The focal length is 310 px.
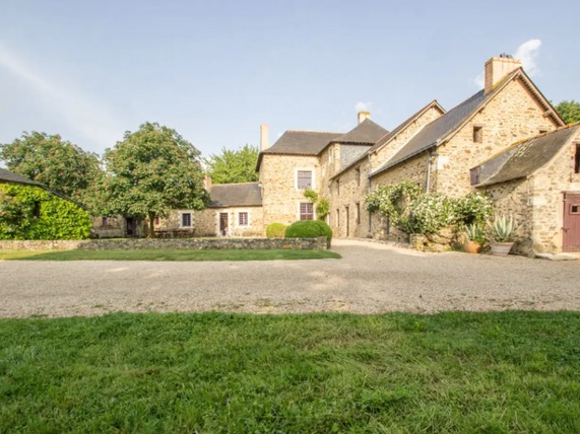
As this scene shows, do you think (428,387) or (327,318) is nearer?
(428,387)

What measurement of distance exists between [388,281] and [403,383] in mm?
3929

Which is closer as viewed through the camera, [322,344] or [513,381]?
[513,381]

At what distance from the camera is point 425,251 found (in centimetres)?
1117

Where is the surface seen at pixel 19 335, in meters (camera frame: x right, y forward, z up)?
(-2.64, 3.22, -1.16)

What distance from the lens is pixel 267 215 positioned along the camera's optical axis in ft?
84.7

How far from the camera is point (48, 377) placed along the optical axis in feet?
7.70

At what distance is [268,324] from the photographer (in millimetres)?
3349

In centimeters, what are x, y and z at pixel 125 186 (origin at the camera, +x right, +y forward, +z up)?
(-997, 1964, 189)

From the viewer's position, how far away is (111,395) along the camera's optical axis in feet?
6.94

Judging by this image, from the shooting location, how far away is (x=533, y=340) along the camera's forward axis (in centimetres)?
276

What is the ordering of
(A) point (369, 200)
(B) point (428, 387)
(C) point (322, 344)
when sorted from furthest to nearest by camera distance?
(A) point (369, 200) > (C) point (322, 344) > (B) point (428, 387)

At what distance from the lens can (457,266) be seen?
7768 millimetres

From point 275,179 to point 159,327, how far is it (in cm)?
2279

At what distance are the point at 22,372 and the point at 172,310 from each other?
1830 mm

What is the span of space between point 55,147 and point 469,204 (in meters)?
30.3

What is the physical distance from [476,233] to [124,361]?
11779 millimetres

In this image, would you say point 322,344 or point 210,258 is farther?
point 210,258

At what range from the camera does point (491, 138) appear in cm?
1279

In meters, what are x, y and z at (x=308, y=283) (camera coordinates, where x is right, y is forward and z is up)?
(0.35, 5.76, -1.23)

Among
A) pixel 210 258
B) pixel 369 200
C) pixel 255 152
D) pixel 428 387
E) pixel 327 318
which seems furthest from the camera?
pixel 255 152

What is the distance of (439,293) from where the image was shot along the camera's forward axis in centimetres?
484

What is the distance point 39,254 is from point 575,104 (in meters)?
35.0
